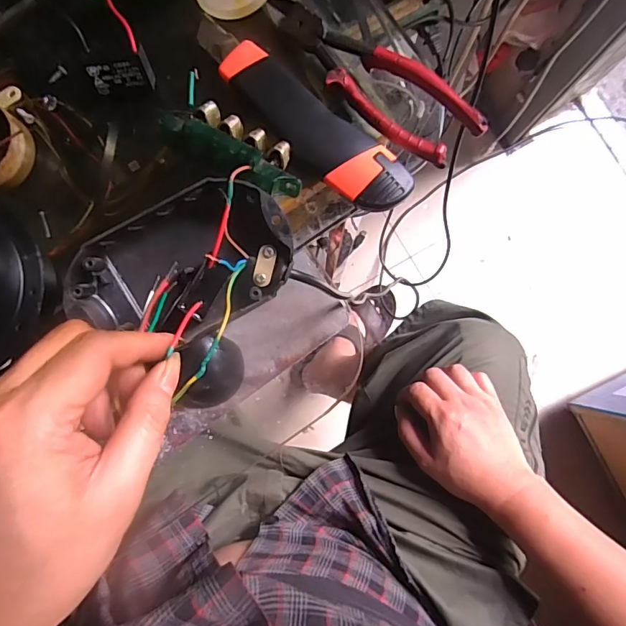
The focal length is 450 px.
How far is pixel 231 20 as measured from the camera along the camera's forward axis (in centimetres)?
29.1

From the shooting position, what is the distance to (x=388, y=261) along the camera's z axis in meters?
1.14

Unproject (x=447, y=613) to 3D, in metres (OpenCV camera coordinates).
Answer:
(0.121, 0.271, 0.411)

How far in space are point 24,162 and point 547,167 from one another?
125.2cm

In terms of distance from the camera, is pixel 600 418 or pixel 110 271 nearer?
pixel 110 271

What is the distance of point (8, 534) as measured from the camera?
0.16m

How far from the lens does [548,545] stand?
39.9 centimetres

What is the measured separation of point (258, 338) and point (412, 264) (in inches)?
32.08

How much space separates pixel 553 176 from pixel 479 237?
0.895 feet

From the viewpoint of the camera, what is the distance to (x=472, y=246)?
115.8cm

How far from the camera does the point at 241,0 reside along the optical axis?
0.951ft

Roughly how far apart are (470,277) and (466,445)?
2.590 ft

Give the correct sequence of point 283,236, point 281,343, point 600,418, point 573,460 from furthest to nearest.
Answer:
point 573,460
point 600,418
point 281,343
point 283,236

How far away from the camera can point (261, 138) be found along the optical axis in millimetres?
271

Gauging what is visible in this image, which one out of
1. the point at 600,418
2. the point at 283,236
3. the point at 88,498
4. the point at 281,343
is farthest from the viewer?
the point at 600,418

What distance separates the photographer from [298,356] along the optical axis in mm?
405

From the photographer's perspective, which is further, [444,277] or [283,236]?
[444,277]

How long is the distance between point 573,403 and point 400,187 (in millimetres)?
1010

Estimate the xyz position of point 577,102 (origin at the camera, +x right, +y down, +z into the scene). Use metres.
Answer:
(0.724, -0.577, 1.235)

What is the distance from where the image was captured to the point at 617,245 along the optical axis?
1.20 metres

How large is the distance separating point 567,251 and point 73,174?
1.19 metres

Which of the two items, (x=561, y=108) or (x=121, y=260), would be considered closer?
(x=121, y=260)

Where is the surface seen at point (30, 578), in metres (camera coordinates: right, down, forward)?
(-0.103, 0.097, 0.163)
